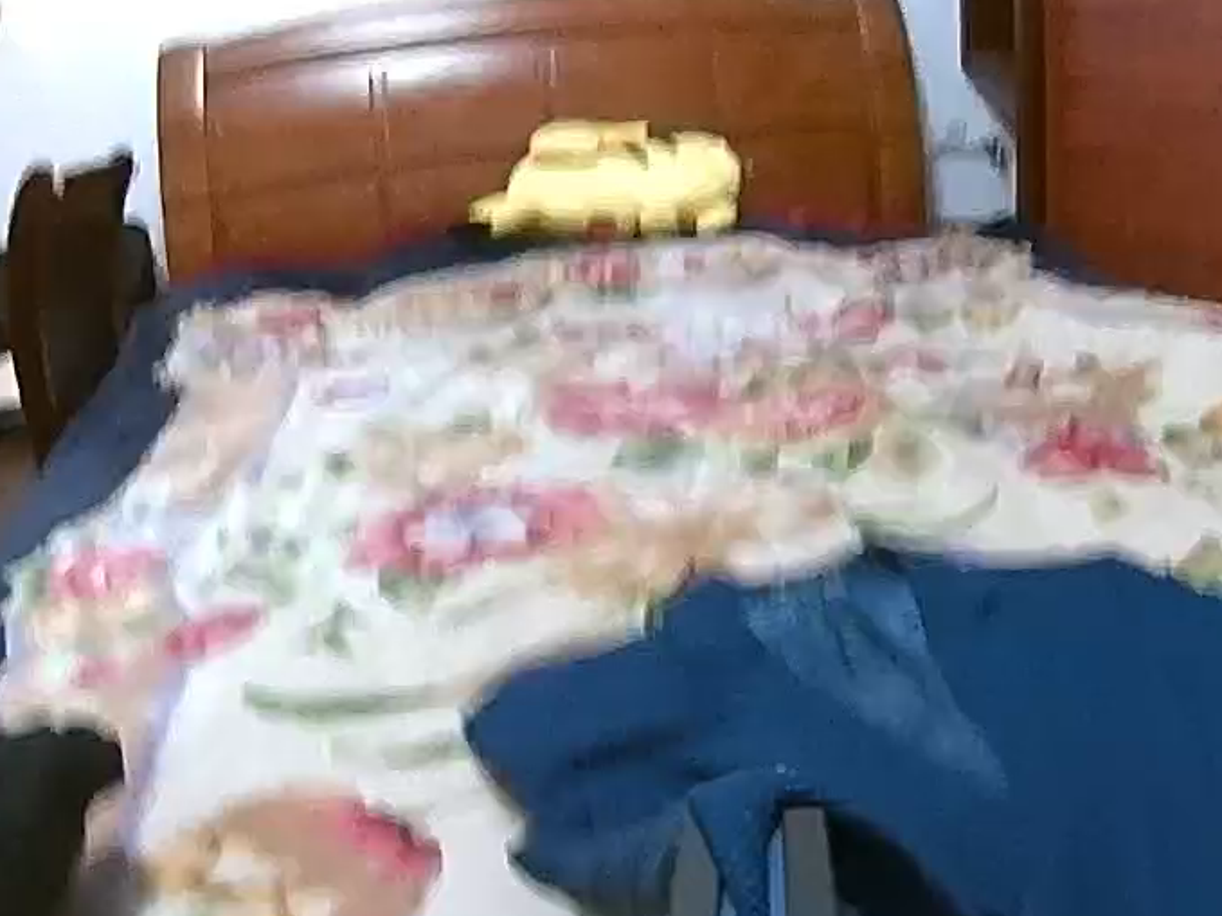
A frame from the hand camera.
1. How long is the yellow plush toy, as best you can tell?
0.40 m
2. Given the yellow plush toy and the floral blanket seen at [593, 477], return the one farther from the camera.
the yellow plush toy
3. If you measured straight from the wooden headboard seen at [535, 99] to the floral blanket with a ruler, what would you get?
1.25 m
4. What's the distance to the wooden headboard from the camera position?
1.91 m
